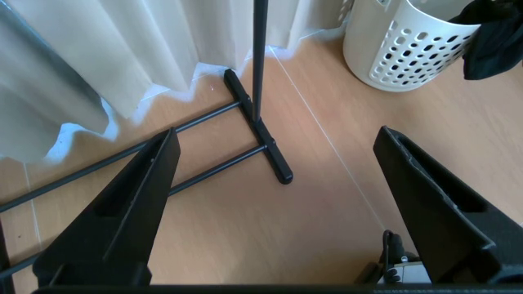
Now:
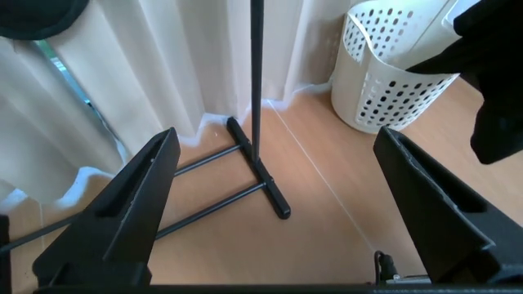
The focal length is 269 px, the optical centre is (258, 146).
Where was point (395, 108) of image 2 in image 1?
[419, 64]
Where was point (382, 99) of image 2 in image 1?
[406, 53]
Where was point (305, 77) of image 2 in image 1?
[314, 22]
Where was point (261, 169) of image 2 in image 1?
[263, 130]
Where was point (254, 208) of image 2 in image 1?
[254, 172]
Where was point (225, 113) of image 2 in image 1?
[222, 63]
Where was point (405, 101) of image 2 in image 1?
[432, 57]
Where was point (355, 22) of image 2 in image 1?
out of view
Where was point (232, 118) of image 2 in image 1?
[230, 69]
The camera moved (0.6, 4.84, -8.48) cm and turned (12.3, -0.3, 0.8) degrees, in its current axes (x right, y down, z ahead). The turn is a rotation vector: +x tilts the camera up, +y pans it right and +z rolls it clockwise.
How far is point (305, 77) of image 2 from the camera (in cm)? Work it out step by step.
Match in image 1: (314, 22)
Lens distortion: small
With the camera's turn undone = (314, 22) rotated by (-12.3, 0.3, -0.8) degrees = (310, 86)
Disparity in y = 86 - 77 = 9 px, too small to triangulate
Estimated depth ~ 106.7 cm
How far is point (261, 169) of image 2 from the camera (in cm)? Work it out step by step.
Match in image 1: (263, 130)
Lens distortion: small
With the camera's turn undone = (263, 130) rotated by (-12.3, 0.3, -0.8) degrees = (265, 188)
Disparity in y = 188 - 169 = 19 px
Pixels from centre = 188 - 146 = 42 px
Depth = (focal length * move down - pixels from centre * move ahead) / disparity = (269 * 4.84 - 42 * (-8.48)) / 19 = (1301.96 - (-356.16)) / 19 = 1658.12 / 19 = 87.3 cm
